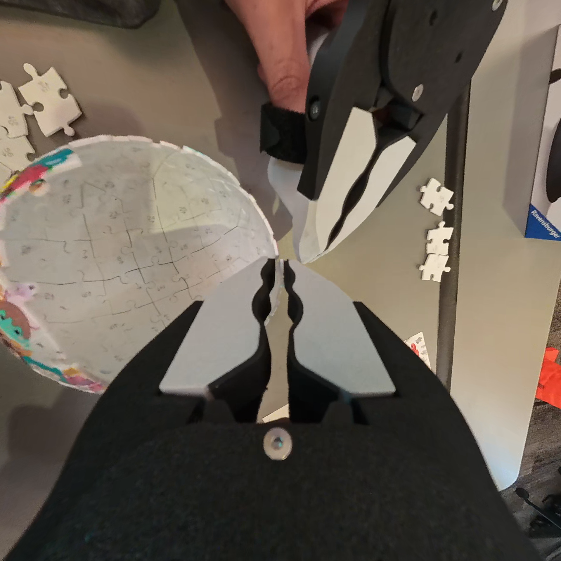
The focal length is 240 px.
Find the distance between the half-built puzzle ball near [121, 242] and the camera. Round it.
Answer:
I'd say 16 cm.
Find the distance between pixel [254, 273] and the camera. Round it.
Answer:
I'd say 11 cm.
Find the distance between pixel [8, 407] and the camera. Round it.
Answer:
I'd say 20 cm.
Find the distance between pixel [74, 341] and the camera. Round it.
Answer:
I'd say 12 cm.
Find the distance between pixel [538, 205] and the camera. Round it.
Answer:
I'd say 25 cm.
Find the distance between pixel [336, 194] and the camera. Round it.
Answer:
I'd say 12 cm.
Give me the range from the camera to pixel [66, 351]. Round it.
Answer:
Roughly 8 cm from the viewpoint.
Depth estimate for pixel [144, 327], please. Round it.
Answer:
Roughly 17 cm.
